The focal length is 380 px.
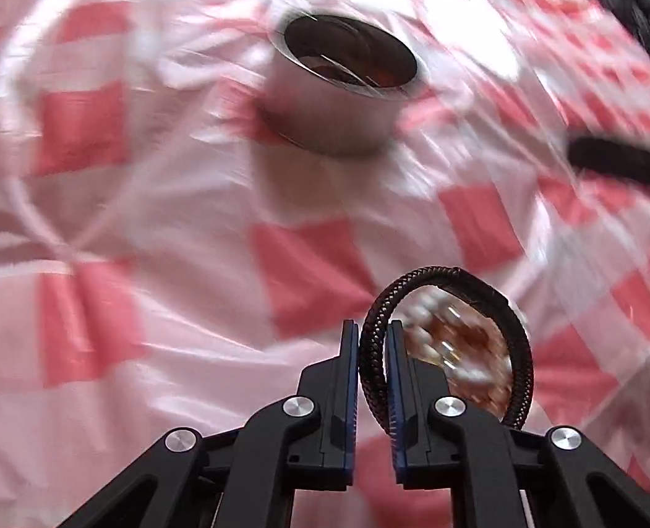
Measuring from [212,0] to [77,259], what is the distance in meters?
0.24

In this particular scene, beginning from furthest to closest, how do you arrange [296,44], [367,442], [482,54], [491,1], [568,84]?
1. [491,1]
2. [568,84]
3. [482,54]
4. [296,44]
5. [367,442]

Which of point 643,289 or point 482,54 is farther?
point 482,54

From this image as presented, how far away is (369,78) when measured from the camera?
0.790 ft

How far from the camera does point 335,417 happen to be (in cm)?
8.1

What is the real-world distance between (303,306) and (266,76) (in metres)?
0.14

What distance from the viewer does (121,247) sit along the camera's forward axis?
16.0 centimetres

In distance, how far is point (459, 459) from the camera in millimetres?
65

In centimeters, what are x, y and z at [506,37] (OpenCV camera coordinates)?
(23.3, -29.7, 39.5)

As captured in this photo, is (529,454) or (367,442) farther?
(367,442)

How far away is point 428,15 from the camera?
14.06 inches

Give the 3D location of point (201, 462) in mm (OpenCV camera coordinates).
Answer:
(-27, 41, 69)

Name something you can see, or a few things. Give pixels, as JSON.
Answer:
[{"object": "black braided bracelet", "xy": [517, 329]}]

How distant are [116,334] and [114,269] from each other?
31mm

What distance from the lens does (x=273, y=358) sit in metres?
0.16

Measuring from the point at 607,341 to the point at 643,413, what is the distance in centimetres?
6.1

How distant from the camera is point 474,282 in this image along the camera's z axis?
0.14 meters

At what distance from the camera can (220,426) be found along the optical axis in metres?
0.14
